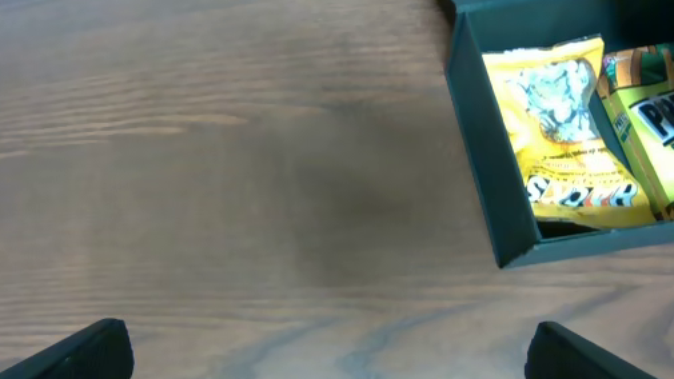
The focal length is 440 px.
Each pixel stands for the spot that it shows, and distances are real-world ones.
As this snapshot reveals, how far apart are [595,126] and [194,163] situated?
12.97 inches

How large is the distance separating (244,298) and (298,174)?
0.367 ft

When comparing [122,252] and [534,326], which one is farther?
[122,252]

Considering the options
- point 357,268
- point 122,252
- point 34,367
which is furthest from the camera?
point 122,252

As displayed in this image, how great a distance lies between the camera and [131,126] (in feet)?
1.34

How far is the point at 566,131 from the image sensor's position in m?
0.33

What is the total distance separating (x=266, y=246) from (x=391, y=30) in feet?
0.77

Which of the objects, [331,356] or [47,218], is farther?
[47,218]

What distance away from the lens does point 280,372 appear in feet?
1.05

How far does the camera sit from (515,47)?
14.85 inches

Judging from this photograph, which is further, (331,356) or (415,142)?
(415,142)

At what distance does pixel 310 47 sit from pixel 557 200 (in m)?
0.26

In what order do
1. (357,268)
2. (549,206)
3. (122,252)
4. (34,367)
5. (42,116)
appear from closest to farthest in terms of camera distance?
(34,367)
(549,206)
(357,268)
(122,252)
(42,116)

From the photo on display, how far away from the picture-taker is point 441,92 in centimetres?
38.7

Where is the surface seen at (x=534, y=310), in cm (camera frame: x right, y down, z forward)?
(14.4, 8.8, 31.8)

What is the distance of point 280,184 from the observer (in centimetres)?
37.2

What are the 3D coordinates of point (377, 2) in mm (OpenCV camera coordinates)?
(39, -185, 429)

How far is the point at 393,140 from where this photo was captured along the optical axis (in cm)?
37.5

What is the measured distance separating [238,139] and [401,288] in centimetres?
19.3

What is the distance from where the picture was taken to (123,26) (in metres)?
0.45

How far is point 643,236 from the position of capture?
0.29 metres

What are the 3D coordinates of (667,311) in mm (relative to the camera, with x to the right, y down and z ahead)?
(234, 86, 309)

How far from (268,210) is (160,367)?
0.488ft
